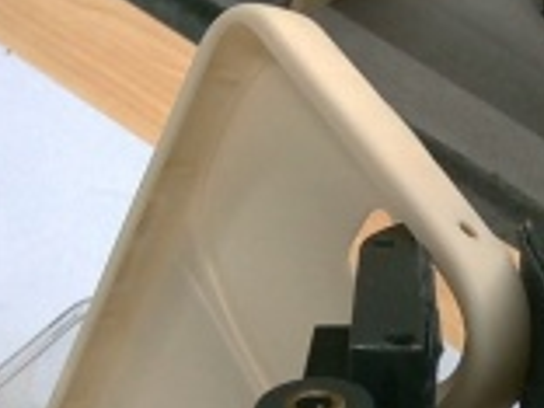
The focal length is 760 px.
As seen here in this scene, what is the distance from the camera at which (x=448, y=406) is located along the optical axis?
89 mm

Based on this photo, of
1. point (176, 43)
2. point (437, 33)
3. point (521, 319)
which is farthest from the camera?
point (437, 33)

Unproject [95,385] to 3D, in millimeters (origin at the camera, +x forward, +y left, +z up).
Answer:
(175, 38, -40)

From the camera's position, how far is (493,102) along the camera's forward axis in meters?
1.586

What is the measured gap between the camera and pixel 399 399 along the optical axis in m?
0.072

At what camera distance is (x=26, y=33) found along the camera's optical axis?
15.91 inches

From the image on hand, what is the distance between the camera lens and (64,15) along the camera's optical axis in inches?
16.56

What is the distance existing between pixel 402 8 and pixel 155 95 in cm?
146.8

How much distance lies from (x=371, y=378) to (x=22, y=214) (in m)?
0.248

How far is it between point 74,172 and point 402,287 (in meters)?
0.253

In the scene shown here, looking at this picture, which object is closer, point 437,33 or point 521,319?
point 521,319

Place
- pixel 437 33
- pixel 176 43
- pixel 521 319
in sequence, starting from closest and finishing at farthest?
1. pixel 521 319
2. pixel 176 43
3. pixel 437 33

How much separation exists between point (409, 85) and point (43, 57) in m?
1.240

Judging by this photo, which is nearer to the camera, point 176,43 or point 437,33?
point 176,43

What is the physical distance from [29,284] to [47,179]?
51 millimetres

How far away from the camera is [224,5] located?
160.7 centimetres

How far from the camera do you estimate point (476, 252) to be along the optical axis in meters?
0.092

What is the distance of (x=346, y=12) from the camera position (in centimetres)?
169.0

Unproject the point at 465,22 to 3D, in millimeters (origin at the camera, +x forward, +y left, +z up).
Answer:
(1788, -467, 437)

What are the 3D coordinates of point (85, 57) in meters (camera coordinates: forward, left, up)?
(0.401, 0.089, 0.072)

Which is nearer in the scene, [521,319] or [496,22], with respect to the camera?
[521,319]

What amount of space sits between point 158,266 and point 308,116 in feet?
0.180

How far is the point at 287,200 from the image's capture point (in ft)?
0.429
